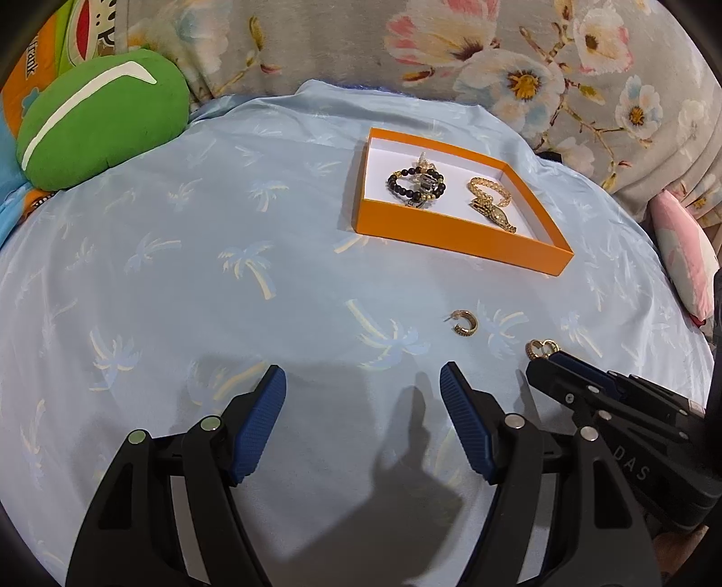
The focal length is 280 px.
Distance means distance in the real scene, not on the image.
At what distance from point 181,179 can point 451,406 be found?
1.027ft

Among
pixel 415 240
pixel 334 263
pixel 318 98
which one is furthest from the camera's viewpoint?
pixel 318 98

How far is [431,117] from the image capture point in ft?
1.204

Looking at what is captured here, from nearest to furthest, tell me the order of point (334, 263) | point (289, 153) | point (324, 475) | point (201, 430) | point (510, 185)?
point (201, 430) < point (324, 475) < point (334, 263) < point (289, 153) < point (510, 185)

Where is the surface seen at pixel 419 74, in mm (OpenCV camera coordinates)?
(101, -379, 363)

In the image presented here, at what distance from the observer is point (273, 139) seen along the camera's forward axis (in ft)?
1.042

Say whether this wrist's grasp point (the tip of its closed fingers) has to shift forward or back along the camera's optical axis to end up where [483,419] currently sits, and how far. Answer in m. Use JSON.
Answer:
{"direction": "back", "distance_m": 0.056}

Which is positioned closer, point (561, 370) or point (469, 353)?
point (561, 370)

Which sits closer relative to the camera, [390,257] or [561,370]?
[561,370]

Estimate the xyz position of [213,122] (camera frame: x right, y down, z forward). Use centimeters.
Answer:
(-24.1, -27.8, 34.1)

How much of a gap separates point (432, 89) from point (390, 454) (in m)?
0.530

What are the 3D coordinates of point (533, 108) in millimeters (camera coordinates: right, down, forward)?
(334, -358, 369)

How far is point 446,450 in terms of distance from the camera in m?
0.113

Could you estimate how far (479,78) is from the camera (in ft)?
1.145

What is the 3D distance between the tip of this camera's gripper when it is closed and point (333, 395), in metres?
0.020

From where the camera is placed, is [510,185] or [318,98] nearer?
[510,185]

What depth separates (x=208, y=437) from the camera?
64mm

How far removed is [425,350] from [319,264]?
0.289ft

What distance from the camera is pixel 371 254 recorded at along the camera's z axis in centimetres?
19.9

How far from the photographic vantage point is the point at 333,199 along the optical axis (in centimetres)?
24.2

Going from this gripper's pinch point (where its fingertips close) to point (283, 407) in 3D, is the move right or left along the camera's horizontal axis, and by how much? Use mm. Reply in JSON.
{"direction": "left", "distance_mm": 36}

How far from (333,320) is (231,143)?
0.277m

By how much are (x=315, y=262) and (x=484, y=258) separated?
142mm

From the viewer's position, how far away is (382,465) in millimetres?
106

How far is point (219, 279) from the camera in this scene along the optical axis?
16.0cm

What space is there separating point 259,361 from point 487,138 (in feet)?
1.512

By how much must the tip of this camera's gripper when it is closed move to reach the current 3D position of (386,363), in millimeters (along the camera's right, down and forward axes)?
(14, 2, 11)
